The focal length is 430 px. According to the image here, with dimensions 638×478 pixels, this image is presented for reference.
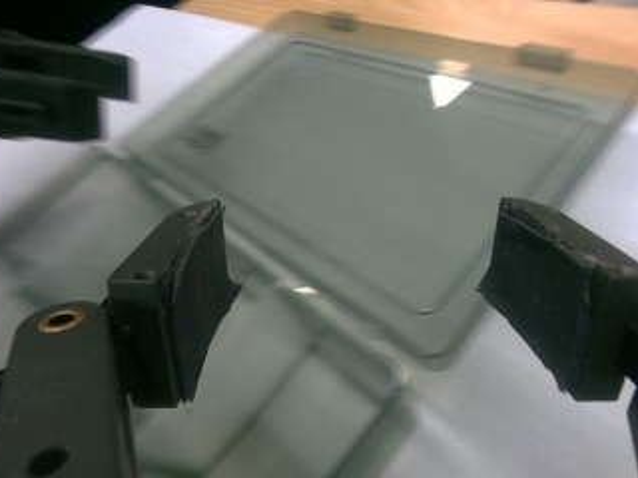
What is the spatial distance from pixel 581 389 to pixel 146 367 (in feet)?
0.248

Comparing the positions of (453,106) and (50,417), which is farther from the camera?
(453,106)

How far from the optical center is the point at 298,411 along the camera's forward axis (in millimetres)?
150

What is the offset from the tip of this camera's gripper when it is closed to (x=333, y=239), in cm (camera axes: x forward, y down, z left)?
(7.7, -0.8, 0.5)

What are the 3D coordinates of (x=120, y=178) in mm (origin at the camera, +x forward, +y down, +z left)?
(224, -31, 102)

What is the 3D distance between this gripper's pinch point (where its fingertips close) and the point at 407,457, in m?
0.065

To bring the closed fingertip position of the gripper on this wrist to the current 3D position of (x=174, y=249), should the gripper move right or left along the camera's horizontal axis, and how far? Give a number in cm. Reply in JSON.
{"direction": "left", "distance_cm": 3.8}

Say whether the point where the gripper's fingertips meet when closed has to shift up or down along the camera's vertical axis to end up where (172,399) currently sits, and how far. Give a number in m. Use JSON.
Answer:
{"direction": "down", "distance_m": 0.020}

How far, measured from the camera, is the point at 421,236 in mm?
176

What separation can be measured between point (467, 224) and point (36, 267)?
0.644ft

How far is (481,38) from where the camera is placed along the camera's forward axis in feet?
0.884

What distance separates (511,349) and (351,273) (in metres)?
0.065

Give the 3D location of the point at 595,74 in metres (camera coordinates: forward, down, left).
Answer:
(0.224, -0.087, -0.146)

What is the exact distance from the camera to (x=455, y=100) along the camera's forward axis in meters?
0.215

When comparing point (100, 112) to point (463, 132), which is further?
point (463, 132)

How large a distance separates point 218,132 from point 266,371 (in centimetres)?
16.2

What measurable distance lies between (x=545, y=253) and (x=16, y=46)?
24.6 centimetres

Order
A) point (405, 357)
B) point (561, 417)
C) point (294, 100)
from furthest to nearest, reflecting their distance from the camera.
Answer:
1. point (294, 100)
2. point (405, 357)
3. point (561, 417)

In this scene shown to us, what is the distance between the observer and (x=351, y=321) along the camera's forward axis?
0.163 meters

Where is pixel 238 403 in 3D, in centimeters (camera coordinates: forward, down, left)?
(15.8, 6.0, 2.9)

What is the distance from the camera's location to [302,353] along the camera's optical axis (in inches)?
6.35

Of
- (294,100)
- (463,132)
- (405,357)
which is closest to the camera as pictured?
(405,357)

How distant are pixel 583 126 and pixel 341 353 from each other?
14.0 centimetres

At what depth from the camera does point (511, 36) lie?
0.857 ft

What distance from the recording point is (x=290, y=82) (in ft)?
0.896

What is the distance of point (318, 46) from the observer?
28.6 centimetres

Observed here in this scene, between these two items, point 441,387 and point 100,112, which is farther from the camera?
point 100,112
